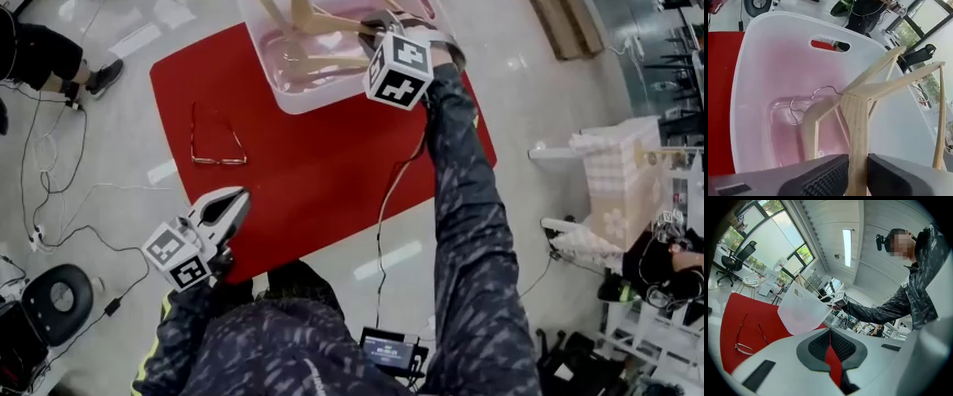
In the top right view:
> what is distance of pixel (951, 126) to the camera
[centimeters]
151.7 centimeters
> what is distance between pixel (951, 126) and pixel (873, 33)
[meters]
3.016 meters
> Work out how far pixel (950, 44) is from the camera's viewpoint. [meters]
1.357 meters
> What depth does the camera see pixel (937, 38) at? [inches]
61.6 inches
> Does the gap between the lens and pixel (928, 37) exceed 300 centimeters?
no
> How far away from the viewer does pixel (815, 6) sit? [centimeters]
245.0 centimeters
